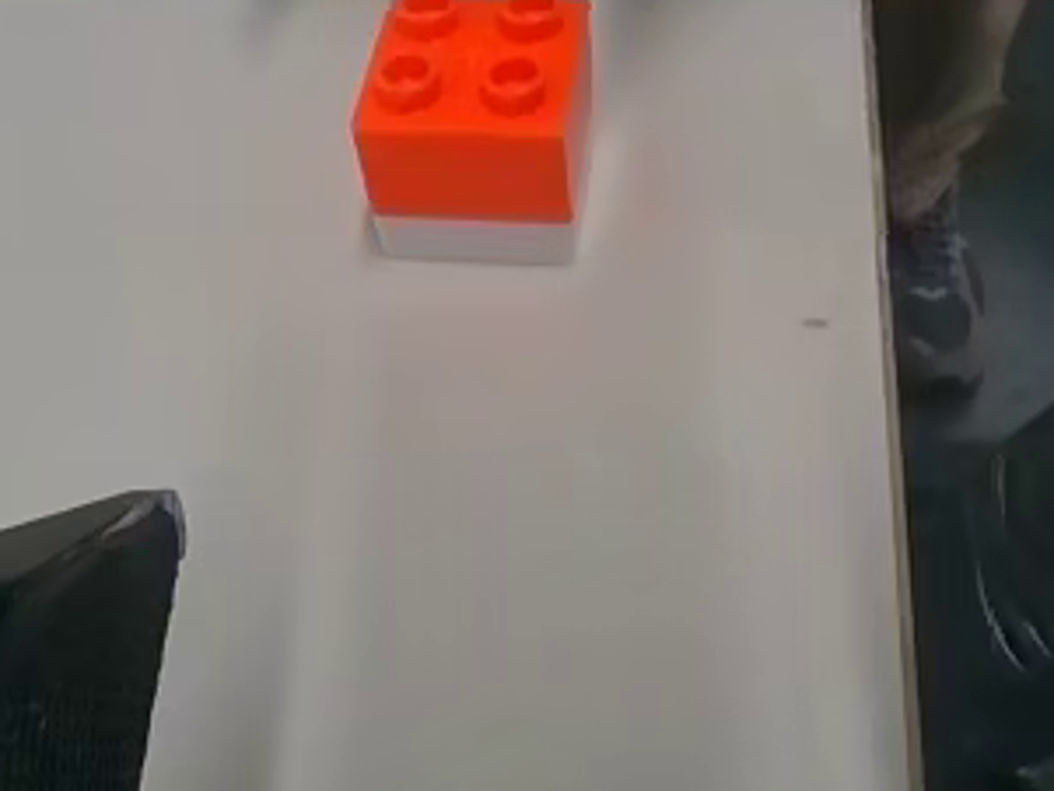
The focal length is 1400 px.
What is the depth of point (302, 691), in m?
0.174
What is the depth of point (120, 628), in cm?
9.0
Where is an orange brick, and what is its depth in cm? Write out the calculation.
Pixel: (477, 85)
Opposite edges: (358, 103), (586, 103)
Size in pixels = 586 - 358 = 228 px
True size ~ 3.2 cm
Depth = focal length * true size / size in pixels = 1400 * 3.2 / 228 = 19.6 cm
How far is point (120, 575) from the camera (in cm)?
9.0
